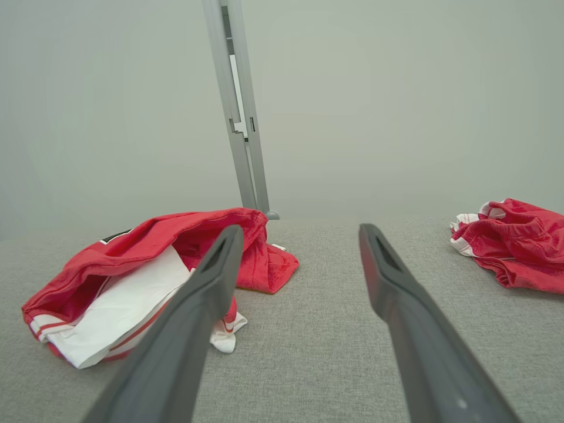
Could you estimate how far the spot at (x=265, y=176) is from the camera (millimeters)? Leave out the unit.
790
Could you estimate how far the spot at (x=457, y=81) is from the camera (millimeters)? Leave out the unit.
631
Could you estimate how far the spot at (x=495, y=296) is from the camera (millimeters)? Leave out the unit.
278
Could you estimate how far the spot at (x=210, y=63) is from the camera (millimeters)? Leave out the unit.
683
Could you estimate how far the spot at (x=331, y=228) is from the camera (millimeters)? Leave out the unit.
453
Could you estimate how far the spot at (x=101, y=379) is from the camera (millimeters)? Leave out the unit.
244
